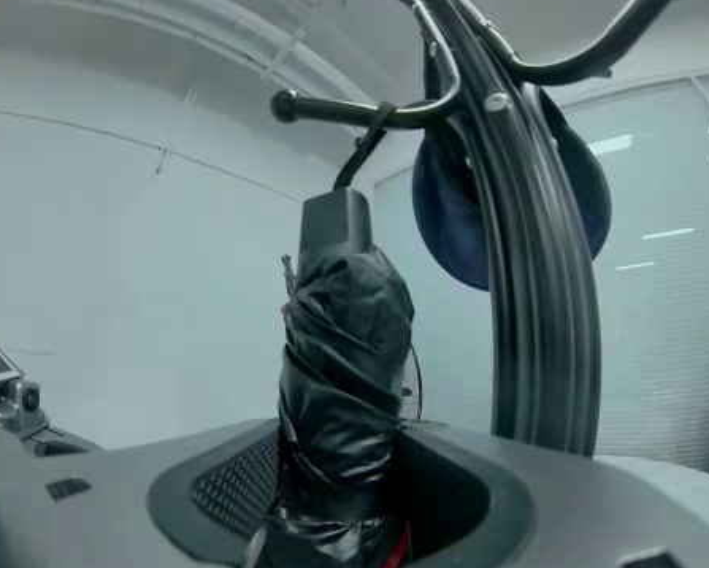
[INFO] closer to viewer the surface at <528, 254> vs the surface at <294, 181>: the surface at <528, 254>
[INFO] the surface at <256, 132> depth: 143 cm
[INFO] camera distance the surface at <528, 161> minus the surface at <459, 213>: -8 cm
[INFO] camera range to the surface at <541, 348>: 8 cm
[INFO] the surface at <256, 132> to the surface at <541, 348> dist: 188 cm
